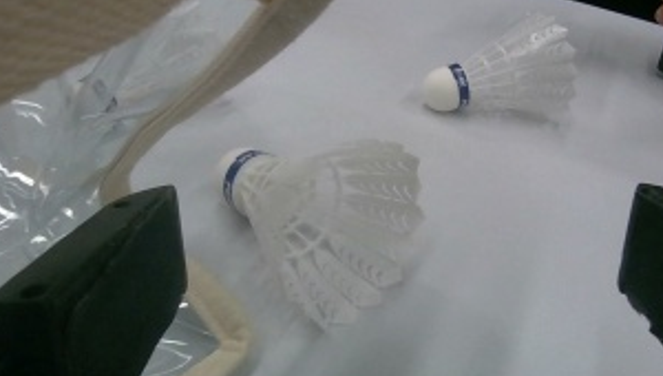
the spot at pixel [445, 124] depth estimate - 0.272 metres
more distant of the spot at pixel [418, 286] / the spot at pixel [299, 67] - The spot at pixel [299, 67]
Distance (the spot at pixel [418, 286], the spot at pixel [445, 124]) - 0.123 metres
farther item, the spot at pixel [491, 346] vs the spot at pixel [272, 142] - The spot at pixel [272, 142]
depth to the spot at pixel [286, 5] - 0.088 metres
